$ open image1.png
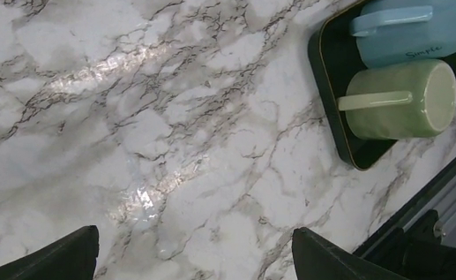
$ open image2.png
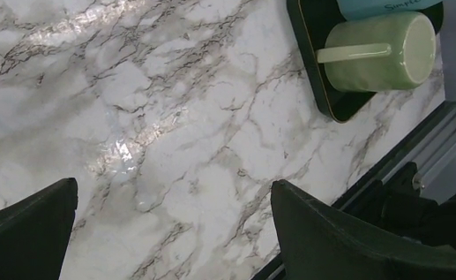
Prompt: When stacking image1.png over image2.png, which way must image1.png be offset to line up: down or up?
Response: Up.

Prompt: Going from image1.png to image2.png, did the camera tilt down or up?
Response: Down.

